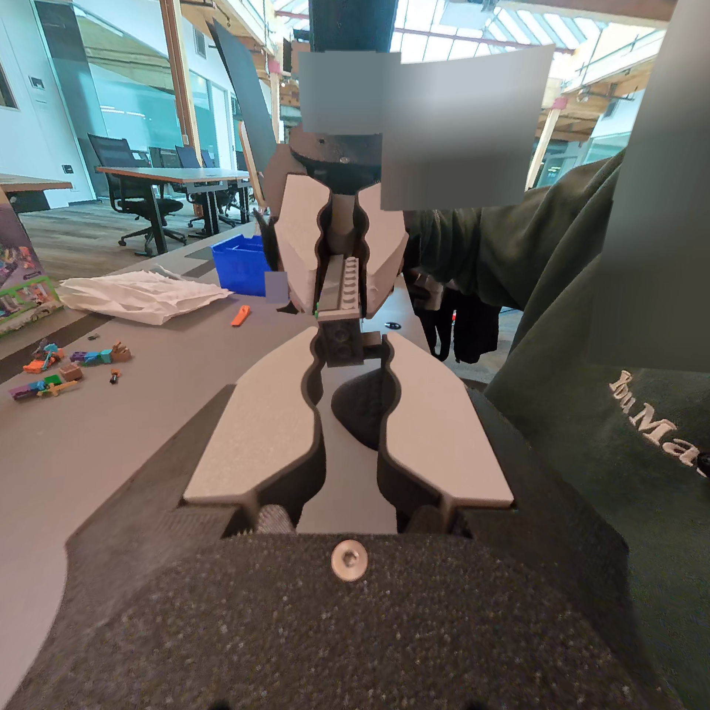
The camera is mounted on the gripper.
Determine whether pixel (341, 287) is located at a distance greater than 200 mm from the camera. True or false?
false

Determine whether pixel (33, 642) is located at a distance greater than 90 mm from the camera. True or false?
true

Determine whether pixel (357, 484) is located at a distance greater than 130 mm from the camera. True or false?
true

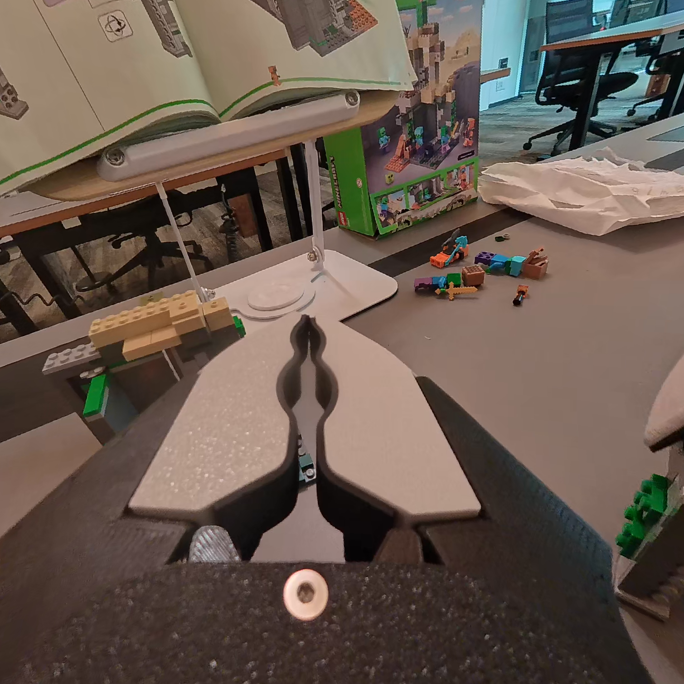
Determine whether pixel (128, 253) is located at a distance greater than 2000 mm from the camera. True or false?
true

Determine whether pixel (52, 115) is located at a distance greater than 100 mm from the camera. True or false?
true

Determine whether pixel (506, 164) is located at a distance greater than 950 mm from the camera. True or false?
false

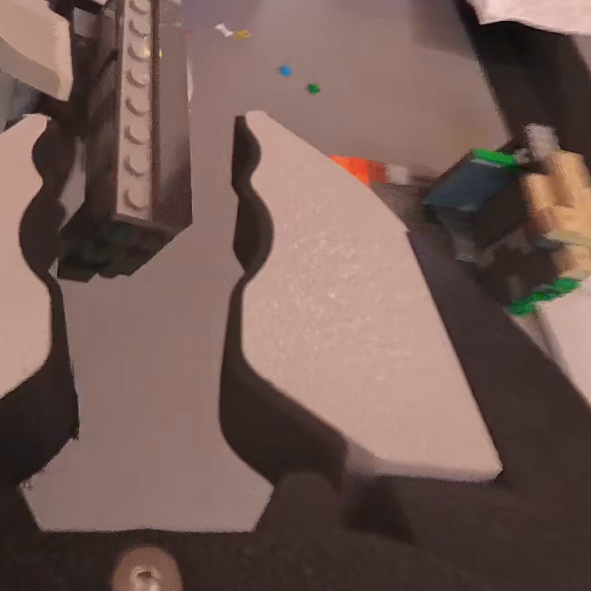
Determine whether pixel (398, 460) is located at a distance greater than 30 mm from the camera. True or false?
true

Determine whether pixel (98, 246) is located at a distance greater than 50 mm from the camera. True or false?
true

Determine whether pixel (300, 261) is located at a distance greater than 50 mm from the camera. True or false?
true

